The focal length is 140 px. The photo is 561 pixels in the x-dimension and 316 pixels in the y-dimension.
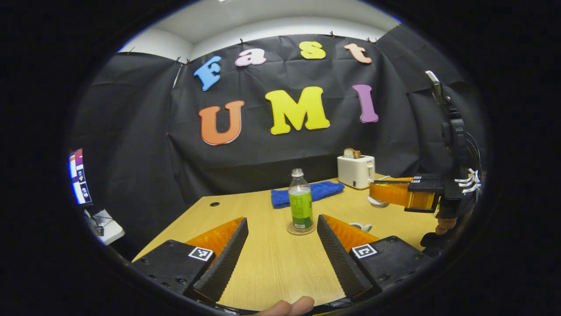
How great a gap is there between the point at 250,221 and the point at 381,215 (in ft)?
1.420

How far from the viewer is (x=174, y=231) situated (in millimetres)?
313

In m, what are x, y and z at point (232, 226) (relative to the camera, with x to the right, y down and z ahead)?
(-0.049, 0.077, 0.121)

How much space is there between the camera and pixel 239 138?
0.709 metres

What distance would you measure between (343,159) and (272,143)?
373 millimetres

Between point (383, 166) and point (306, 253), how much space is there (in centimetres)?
76.9

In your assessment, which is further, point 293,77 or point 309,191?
point 293,77

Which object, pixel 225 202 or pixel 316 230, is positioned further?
pixel 225 202

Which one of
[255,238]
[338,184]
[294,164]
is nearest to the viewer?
[255,238]

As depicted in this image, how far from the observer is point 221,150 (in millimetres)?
710

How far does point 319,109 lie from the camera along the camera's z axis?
70.3cm

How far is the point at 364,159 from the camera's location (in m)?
0.531

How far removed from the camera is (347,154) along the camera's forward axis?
646 millimetres

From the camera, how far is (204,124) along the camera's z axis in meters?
0.705

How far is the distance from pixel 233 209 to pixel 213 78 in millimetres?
917

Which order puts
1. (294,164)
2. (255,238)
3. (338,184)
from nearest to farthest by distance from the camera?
(255,238) < (338,184) < (294,164)

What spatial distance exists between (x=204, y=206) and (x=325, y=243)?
0.628 m

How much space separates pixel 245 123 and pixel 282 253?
0.683 metres

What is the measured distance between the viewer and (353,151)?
24.24 inches

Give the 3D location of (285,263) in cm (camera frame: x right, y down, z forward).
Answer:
(1.2, 24.9, 21.8)

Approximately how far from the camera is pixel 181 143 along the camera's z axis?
68.0 cm

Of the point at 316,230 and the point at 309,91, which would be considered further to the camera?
the point at 309,91

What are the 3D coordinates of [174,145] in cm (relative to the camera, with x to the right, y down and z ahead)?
(-65.5, -10.4, 67.4)
